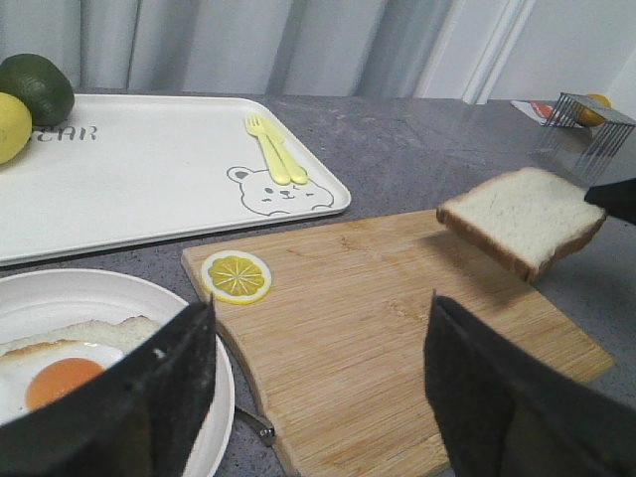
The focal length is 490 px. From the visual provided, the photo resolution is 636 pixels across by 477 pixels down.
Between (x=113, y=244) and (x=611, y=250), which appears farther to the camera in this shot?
(x=611, y=250)

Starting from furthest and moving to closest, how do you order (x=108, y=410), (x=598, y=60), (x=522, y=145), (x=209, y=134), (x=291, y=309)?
(x=598, y=60)
(x=522, y=145)
(x=209, y=134)
(x=291, y=309)
(x=108, y=410)

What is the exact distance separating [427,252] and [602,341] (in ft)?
0.64

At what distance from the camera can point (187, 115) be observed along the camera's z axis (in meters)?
0.63

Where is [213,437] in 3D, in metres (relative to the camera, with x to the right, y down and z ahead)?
(-0.062, 0.130, 0.289)

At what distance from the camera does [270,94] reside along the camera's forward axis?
2.547 ft

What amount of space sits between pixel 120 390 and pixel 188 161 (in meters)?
0.49

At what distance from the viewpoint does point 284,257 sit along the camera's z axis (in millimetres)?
434

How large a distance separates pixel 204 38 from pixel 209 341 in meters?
0.70

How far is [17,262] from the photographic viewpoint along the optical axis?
0.37m

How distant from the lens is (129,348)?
0.32 m

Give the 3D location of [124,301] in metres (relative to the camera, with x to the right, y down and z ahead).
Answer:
(-0.139, 0.061, 0.352)

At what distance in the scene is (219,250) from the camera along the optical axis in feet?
1.37

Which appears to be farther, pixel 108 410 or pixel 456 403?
pixel 456 403

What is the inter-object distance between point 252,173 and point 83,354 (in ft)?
0.99

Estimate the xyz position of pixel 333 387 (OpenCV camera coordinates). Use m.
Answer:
(0.010, 0.118, 0.339)

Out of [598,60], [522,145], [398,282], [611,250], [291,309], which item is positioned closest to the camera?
[291,309]

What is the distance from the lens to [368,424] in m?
0.32

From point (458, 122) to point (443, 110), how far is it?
1.96 inches

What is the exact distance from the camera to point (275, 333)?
363 millimetres

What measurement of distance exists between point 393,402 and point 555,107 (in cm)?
91.9

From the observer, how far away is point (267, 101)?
751mm
